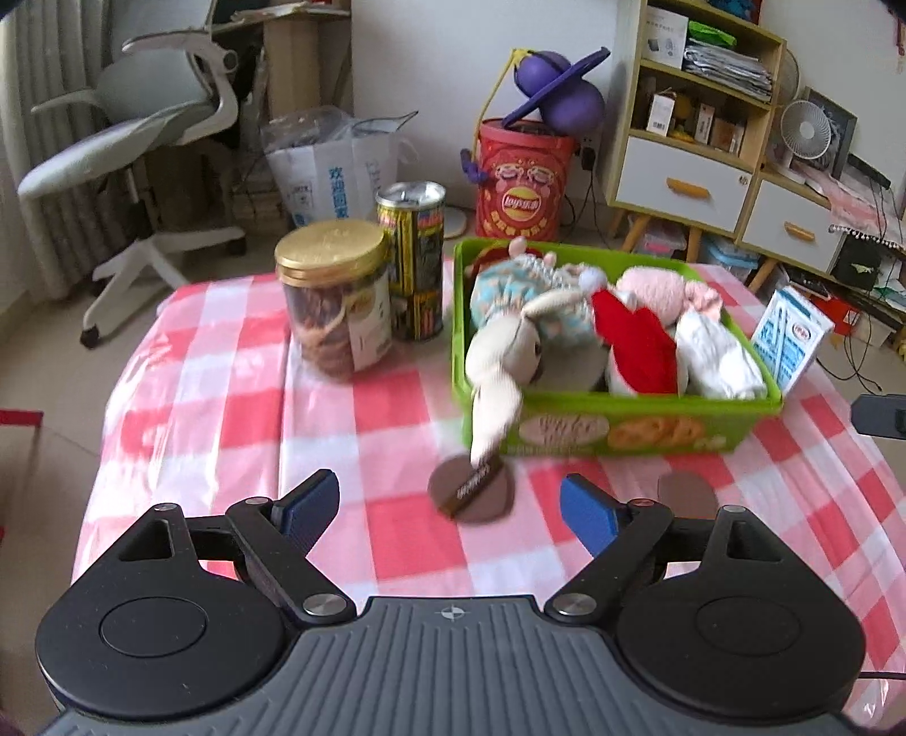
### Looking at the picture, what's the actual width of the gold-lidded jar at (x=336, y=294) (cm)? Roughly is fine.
about 8 cm

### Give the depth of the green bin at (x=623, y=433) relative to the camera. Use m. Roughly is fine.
about 0.27 m

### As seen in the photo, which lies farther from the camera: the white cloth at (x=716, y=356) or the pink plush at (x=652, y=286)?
the pink plush

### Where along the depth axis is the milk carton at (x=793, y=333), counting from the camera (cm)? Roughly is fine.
about 29 cm

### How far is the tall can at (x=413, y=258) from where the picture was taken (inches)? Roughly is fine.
about 12 in

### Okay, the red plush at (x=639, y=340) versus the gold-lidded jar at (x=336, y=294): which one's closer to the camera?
the red plush

